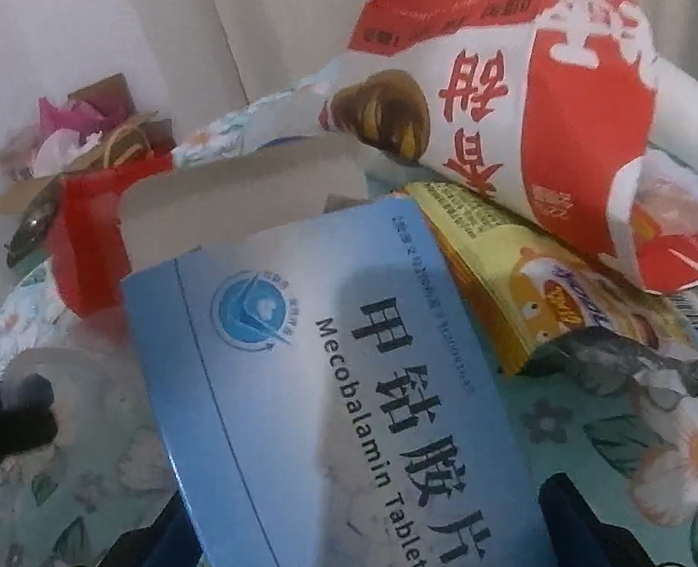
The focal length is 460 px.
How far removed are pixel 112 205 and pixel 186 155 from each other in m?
0.243

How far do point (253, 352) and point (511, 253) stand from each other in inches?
2.81

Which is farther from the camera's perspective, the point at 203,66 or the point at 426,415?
the point at 203,66

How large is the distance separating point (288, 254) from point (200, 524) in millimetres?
65

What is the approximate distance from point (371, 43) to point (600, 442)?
0.182 m

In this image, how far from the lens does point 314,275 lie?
11.0 centimetres

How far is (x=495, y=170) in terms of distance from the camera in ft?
0.402

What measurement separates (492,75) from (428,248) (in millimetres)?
53

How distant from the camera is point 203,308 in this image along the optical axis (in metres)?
0.101

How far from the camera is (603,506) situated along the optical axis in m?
0.122

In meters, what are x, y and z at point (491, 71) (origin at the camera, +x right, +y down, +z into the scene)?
(0.038, -0.061, 0.117)

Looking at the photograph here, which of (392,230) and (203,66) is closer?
(392,230)

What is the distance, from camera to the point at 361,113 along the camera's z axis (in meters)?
0.174

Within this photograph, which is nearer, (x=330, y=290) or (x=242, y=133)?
(x=330, y=290)

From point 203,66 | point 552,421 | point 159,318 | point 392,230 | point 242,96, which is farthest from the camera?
point 242,96

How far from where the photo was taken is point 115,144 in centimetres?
110.3

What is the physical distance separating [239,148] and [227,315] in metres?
0.288

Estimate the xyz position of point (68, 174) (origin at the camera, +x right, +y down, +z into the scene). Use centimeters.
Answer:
(-74.6, -32.3, 105.1)

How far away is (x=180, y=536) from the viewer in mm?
87

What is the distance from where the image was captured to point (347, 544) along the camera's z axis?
3.35 inches

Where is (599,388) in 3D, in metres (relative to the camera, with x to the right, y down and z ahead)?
(0.094, 0.036, 0.151)

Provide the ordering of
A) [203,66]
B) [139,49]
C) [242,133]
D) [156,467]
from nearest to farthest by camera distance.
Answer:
[156,467] < [242,133] < [139,49] < [203,66]

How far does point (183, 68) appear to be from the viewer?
1181 mm
